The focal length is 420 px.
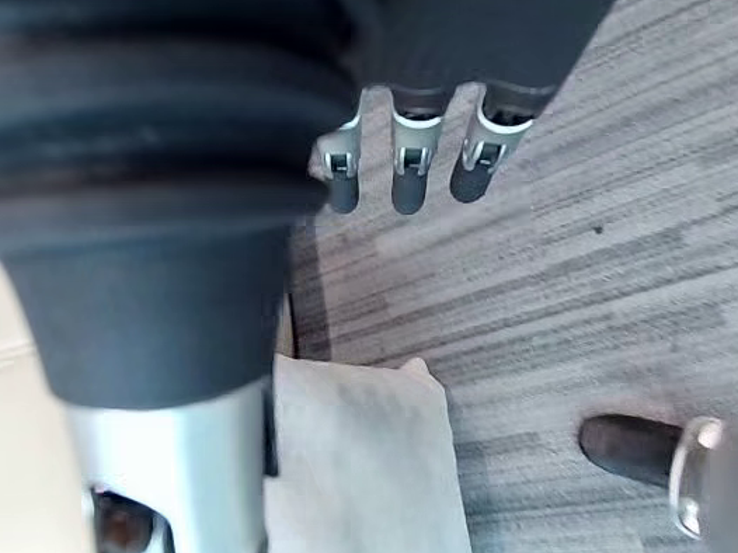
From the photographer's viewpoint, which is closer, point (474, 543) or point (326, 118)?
point (326, 118)

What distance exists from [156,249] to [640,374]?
0.553 meters

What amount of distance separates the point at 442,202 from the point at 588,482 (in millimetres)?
402

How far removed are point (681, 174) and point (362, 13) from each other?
1.926 feet

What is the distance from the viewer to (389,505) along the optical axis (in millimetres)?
368

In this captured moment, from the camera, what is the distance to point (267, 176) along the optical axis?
0.201 feet

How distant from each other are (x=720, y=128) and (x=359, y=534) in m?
0.586

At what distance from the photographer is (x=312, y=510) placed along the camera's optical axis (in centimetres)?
28.8

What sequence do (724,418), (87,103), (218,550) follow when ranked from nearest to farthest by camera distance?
(87,103) → (218,550) → (724,418)

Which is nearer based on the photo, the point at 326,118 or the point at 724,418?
the point at 326,118

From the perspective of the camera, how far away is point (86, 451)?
0.068 meters

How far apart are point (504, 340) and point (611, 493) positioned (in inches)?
7.92

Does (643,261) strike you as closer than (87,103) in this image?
No

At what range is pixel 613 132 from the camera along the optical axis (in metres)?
0.566

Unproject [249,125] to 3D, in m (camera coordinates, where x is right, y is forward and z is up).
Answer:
(-0.016, 0.057, 0.020)

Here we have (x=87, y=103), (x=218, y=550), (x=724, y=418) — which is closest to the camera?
(x=87, y=103)

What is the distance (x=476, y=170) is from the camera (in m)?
0.155

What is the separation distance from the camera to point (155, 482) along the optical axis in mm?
67

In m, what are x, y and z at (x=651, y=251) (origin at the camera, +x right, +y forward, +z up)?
(0.322, 0.510, 0.027)

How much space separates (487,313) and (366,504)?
30.8cm

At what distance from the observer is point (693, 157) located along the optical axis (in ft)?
1.712

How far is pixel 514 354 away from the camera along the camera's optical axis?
0.538 m

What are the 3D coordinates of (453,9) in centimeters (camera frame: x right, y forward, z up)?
(1.3, 7.1, 4.2)
